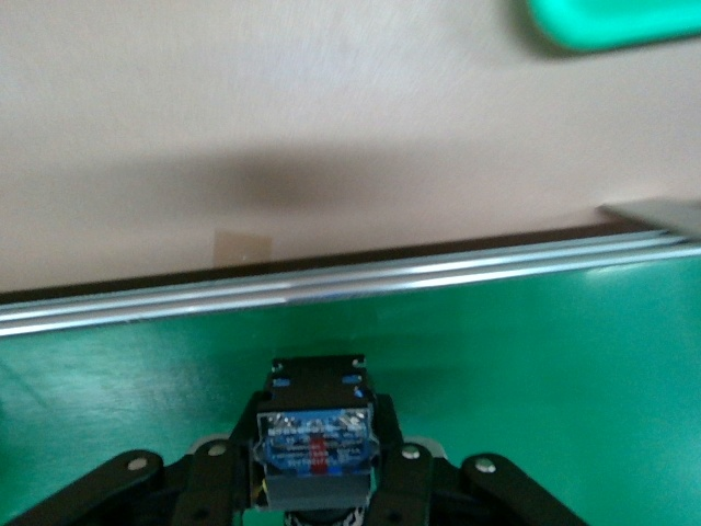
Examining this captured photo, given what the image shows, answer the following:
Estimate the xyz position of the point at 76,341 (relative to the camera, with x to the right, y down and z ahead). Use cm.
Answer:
(-11.5, 3.2, 17.4)

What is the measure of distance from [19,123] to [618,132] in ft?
0.944

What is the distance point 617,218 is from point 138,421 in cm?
25.5

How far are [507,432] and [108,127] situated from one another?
0.235 m

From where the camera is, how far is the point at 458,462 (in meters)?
0.203

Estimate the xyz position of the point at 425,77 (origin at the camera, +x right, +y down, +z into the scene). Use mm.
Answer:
(34, -87, 196)

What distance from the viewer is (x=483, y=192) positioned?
216 millimetres

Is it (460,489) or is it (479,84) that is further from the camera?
(479,84)

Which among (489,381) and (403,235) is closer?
(489,381)

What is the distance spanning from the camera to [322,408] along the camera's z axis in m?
0.129

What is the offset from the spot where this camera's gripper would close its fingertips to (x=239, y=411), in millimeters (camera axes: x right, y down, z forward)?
(-39, 5, 22)

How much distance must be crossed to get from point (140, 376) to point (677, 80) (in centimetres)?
28.3

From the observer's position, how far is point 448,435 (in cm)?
19.5

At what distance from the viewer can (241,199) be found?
0.698 ft

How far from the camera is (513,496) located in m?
0.097

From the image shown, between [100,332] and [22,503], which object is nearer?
[100,332]

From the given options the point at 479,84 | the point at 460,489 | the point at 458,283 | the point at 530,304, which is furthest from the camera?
the point at 479,84

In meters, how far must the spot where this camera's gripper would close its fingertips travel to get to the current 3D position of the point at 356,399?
0.037

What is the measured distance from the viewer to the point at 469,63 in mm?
195

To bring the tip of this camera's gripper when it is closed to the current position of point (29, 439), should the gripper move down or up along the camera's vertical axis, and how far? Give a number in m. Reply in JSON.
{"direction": "down", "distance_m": 0.019}

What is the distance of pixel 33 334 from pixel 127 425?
2.32 inches

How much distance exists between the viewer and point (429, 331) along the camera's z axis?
0.590 ft

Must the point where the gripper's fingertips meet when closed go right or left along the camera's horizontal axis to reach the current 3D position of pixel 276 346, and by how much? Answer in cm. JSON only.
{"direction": "left", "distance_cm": 2.1}

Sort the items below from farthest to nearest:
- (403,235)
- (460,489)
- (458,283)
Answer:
(403,235) → (458,283) → (460,489)

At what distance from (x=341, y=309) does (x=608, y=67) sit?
0.170m

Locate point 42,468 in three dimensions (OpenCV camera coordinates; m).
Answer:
(-0.143, 0.094, 0.194)

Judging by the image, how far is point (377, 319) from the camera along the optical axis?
17.7cm
